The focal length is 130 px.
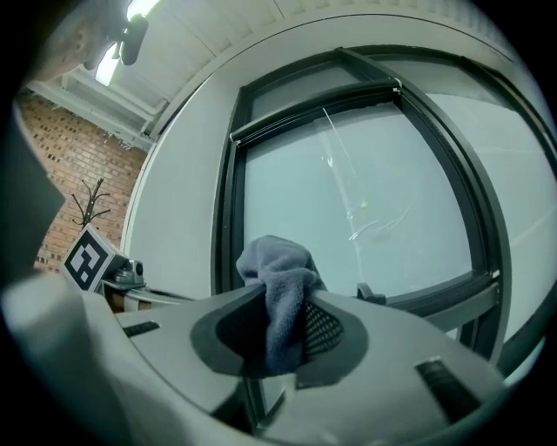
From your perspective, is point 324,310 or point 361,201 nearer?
point 324,310

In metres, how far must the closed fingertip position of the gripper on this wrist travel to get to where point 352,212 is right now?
0.35

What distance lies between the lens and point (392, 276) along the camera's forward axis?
10.73 inches

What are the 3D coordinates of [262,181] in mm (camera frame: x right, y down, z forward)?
(-74, -171, 554)

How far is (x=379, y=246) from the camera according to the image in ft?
1.02

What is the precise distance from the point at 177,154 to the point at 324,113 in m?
0.65

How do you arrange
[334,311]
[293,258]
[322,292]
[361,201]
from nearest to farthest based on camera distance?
[334,311], [322,292], [293,258], [361,201]

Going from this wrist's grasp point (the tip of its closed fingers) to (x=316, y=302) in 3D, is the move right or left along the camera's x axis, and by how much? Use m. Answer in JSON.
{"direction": "right", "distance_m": 0.031}

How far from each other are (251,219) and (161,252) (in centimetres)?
34.5

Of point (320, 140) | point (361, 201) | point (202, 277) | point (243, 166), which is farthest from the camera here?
point (243, 166)

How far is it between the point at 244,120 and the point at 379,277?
1169mm

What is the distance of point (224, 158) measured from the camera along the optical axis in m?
0.59

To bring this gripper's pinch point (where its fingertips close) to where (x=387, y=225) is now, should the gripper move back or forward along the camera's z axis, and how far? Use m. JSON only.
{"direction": "forward", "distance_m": 0.204}

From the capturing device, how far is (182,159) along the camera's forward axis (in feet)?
1.45

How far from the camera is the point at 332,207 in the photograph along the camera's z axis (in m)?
0.40

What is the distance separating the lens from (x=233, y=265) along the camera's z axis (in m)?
0.44

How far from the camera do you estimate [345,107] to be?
417mm

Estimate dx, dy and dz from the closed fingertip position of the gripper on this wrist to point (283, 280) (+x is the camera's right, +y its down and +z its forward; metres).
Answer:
(0.010, -0.008, -0.013)

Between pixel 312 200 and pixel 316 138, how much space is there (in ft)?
0.94

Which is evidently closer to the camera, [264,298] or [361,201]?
[264,298]

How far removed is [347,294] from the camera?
1.031 ft

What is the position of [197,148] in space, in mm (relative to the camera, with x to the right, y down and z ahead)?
(-380, -338, 510)

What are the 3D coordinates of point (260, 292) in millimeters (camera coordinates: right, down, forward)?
(-14, 53, 90)

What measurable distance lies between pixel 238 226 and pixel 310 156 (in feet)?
1.30

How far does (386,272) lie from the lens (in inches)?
11.15

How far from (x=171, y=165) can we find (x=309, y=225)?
55.8 centimetres

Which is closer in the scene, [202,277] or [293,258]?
[293,258]
